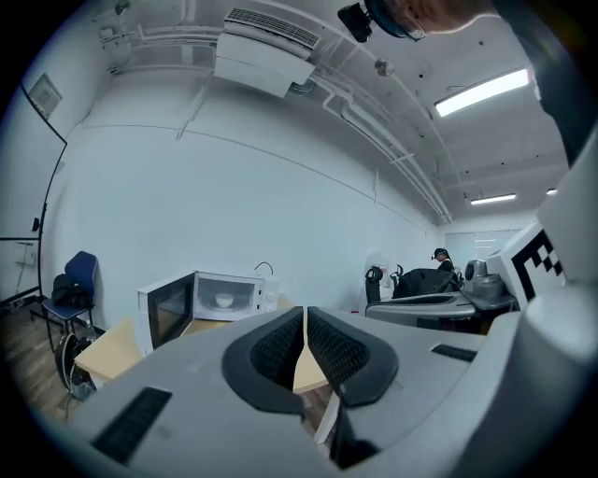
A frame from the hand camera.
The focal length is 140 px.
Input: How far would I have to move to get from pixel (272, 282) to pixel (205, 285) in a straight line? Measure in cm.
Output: Approx. 32.7 centimetres.
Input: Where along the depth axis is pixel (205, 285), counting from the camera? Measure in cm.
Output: Approx. 57.9 centimetres.
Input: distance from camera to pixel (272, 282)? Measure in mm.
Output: Approx. 654 millimetres.
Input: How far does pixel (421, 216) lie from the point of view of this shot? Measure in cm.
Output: Approx. 285.1 centimetres.
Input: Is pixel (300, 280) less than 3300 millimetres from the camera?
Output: Yep.
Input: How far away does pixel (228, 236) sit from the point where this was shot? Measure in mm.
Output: Approx. 1065 millimetres.
